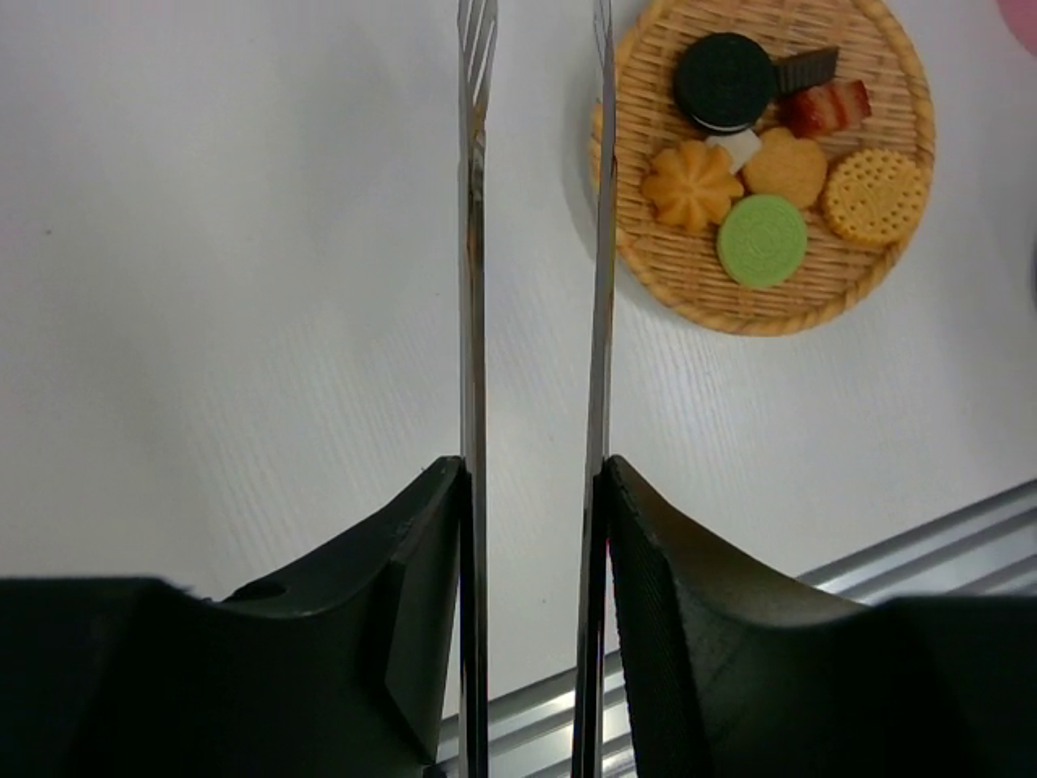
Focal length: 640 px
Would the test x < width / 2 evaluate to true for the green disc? no
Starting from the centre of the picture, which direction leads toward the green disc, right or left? right
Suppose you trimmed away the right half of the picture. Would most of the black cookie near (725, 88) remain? no
